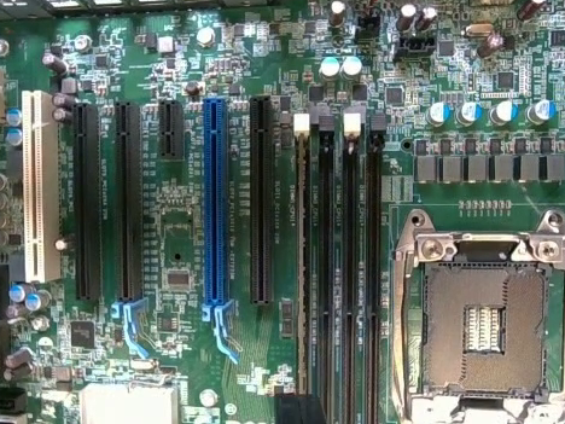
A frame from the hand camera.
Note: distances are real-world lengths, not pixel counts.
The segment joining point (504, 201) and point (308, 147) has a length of 9 cm.
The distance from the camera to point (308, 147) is 21 cm.
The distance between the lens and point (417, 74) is 21 cm.
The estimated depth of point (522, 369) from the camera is 21 cm.
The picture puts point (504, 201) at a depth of 21 cm.
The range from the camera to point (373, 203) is 21 cm.
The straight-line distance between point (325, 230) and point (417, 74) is 8 cm.
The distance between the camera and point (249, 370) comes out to 22 cm.
